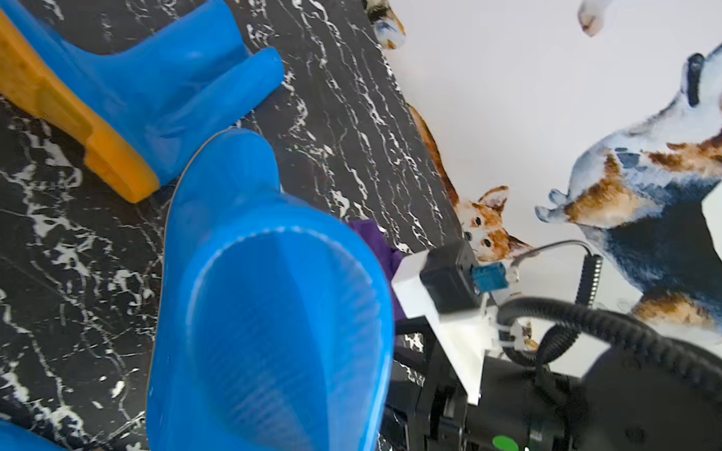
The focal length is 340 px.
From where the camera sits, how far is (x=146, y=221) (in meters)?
0.365

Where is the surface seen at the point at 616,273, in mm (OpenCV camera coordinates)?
(419, 76, 609)

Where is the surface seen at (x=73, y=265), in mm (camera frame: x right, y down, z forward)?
(-287, 37, 315)

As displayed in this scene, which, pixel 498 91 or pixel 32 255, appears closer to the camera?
pixel 32 255

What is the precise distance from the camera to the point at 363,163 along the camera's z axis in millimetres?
592

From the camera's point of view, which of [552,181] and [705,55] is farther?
[552,181]

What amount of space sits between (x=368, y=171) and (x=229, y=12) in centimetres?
29.4

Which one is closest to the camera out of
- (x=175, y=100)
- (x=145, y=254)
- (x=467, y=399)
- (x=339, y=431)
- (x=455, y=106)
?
(x=339, y=431)

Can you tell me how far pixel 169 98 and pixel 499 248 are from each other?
2.088 ft

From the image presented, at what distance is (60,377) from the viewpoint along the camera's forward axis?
28.9 centimetres

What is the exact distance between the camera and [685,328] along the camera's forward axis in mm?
572

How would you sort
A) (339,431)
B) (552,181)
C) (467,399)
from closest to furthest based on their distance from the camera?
(339,431)
(467,399)
(552,181)

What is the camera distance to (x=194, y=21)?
1.443ft

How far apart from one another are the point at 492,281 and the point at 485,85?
20.93 inches

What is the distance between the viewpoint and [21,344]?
0.913 ft

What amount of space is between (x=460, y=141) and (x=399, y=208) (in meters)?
0.201

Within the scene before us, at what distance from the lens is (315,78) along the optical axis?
571 mm

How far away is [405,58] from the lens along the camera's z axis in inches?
28.64

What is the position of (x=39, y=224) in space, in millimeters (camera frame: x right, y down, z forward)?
(-312, -1, 306)

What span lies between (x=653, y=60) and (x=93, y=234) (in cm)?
70.8

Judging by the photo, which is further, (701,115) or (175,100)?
(701,115)

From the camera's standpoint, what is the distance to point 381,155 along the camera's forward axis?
0.624 metres

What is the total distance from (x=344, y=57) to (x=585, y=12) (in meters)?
0.355
